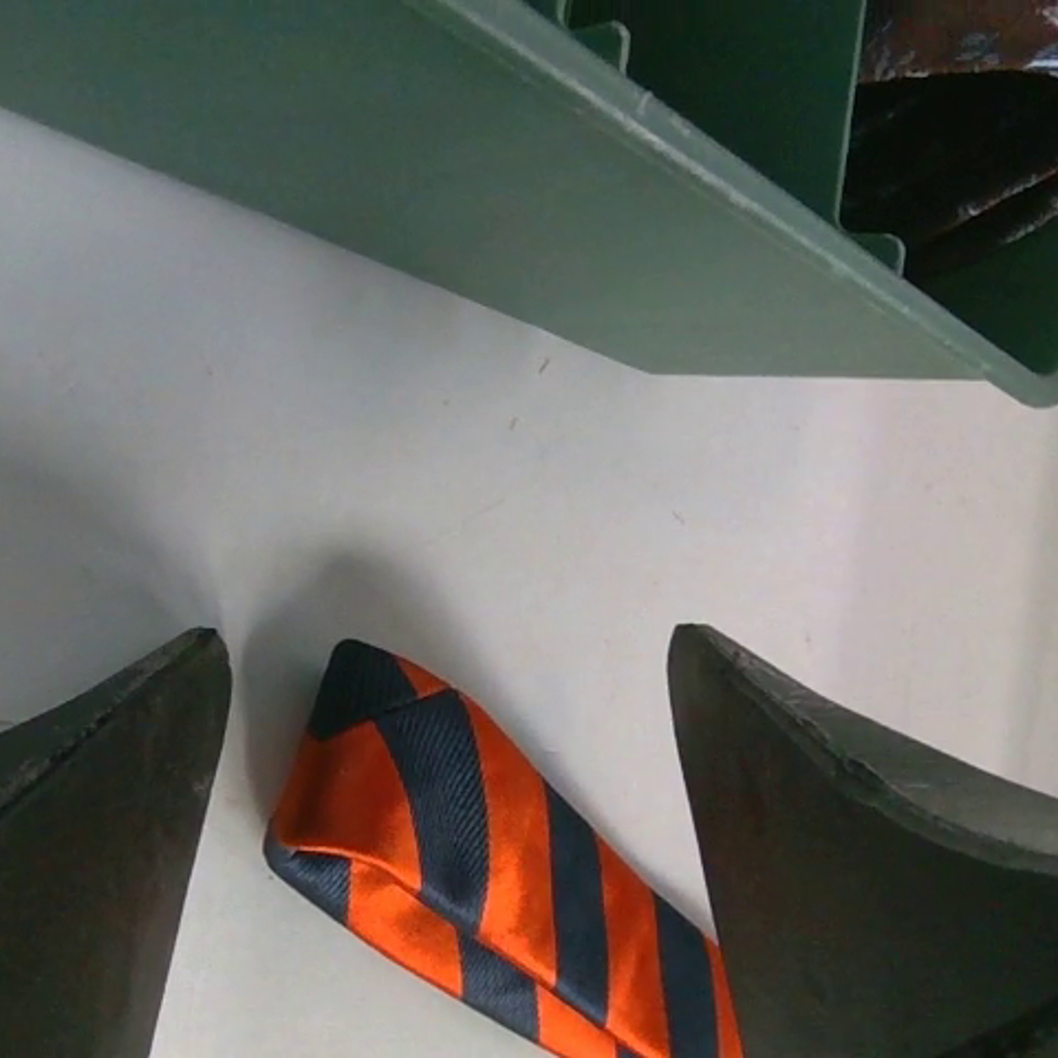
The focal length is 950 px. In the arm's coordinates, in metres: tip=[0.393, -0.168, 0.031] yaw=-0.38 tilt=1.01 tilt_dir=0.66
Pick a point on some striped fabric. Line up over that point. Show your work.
Striped fabric: at (424, 838)
Where the gripper would land: (353, 626)
Offset right in the image ~ 0.000 m
Offset up in the image ~ -0.032 m
Image right, in the arm's axes = (cos(yaw), sin(yaw)) = (cos(-0.38), sin(-0.38)) = (0.929, -0.371)
Image up, in the arm's axes = (-sin(yaw), cos(yaw)) = (0.371, 0.929)
Move = offset right * image right + offset up * image up = 0.000 * (0.929, -0.371) + (-0.032) * (0.371, 0.929) = (-0.012, -0.030) m
Goal = tip + move = (0.393, -0.168) + (-0.012, -0.030) = (0.381, -0.198) m
Length of the move = sqrt((-0.012)**2 + (-0.030)**2) = 0.032 m
Lined up to begin with (within 0.02 m)? 0.032 >= 0.02, so no
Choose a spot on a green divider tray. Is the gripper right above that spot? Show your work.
Green divider tray: at (437, 131)
Where the gripper would land: (353, 626)
Offset right in the image ~ -0.028 m, after correcting for the viewing angle (in raw pixels, the point is right of the landing spot)
Offset up in the image ~ 0.063 m
Image right, in the arm's axes = (cos(yaw), sin(yaw)) = (cos(-0.38), sin(-0.38)) = (0.929, -0.371)
Image up, in the arm's axes = (-sin(yaw), cos(yaw)) = (0.371, 0.929)
Move = offset right * image right + offset up * image up = -0.028 * (0.929, -0.371) + 0.063 * (0.371, 0.929) = (-0.003, 0.069) m
Goal = tip + move = (0.393, -0.168) + (-0.003, 0.069) = (0.390, -0.099) m
Length of the move = sqrt((-0.003)**2 + 0.069**2) = 0.069 m
Lined up (within 0.02 m)? 0.069 >= 0.02, so no
